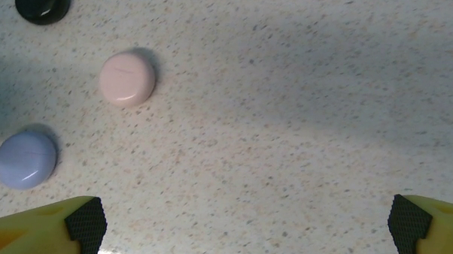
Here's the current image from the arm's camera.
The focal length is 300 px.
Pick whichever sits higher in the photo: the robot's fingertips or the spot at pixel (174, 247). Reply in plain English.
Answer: The robot's fingertips are higher in the photo.
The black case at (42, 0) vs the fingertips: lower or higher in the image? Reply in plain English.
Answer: The black case at (42, 0) is higher in the image.
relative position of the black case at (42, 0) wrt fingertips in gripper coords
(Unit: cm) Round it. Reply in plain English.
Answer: Roughly 19 centimeters left, 4 centimeters up and 22 centimeters forward.
